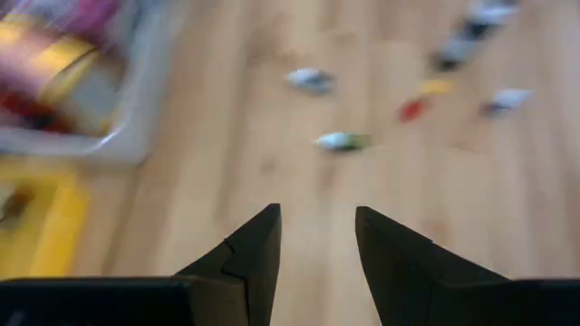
Q1. Give me the range from the camera to the spot at pixel 84,148.
A1. 0.233 metres

Q2. Who is nearer to the camera, the spot at pixel 206,177 or the spot at pixel 468,76?
A2. The spot at pixel 206,177

Q3. Are the camera and the spot at pixel 565,196 separated by more than 0.8 metres?
A3. Nope

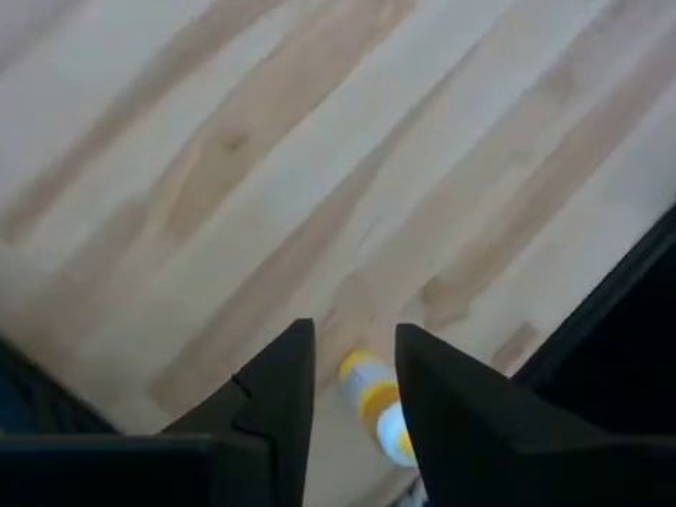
Q4. Give me the range from the camera to the spot at pixel 66,413.
A4. 0.267 metres

Q5. Who is nearer to the camera, the spot at pixel 72,328 or the spot at pixel 479,278?
A5. The spot at pixel 72,328

Q6. Are the camera and the spot at pixel 272,145 separated by more than 0.2 metres?
A6. Yep

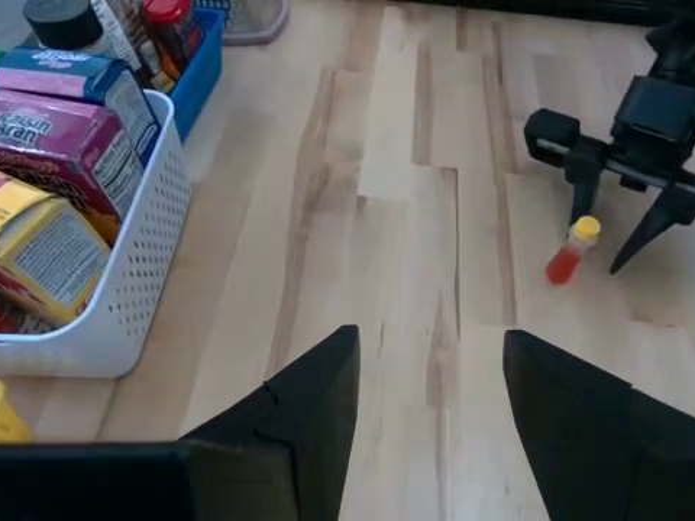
Q7. Give me the range from the camera to the spot at pixel 508,353.
A7. 0.101 metres

Q8. Who is nearer to the camera, the spot at pixel 576,267 or the spot at pixel 201,29?
A8. The spot at pixel 576,267

Q9. Are the camera and the spot at pixel 323,329 separated by more than 0.8 metres?
A9. Nope

